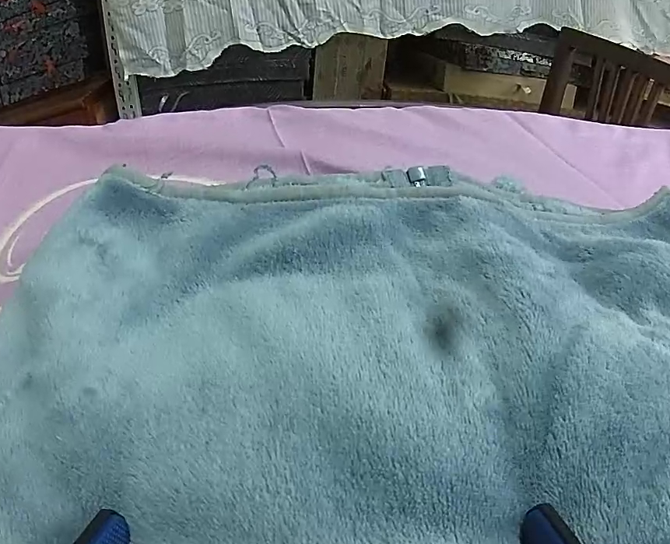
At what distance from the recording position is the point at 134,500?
0.314ft

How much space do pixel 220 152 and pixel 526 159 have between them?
250 mm

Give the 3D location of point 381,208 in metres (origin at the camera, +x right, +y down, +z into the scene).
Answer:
(0.018, -0.025, 0.184)

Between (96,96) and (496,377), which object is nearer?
(496,377)

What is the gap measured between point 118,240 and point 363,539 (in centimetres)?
13.7

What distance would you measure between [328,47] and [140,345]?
39.99 inches

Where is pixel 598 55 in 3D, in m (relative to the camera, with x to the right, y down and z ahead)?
(0.513, -0.463, 0.785)

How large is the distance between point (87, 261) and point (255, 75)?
97.5 centimetres

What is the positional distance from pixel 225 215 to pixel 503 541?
5.80 inches

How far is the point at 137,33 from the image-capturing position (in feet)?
2.658

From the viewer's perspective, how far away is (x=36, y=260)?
148 millimetres

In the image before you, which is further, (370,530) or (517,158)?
(517,158)

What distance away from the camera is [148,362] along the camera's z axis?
12.8cm

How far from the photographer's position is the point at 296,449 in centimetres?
10.7

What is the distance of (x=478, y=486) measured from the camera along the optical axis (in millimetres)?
98

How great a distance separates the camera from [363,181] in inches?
8.13

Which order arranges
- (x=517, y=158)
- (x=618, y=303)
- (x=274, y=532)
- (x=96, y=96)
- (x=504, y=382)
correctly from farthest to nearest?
(x=96, y=96)
(x=517, y=158)
(x=618, y=303)
(x=504, y=382)
(x=274, y=532)

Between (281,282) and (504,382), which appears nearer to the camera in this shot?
(504,382)

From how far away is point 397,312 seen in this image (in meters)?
0.145

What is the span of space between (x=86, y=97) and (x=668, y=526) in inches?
45.14

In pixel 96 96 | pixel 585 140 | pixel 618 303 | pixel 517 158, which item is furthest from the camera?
pixel 96 96

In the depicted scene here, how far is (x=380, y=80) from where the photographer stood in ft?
3.501

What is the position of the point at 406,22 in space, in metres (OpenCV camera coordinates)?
(0.145, -0.528, 0.893)
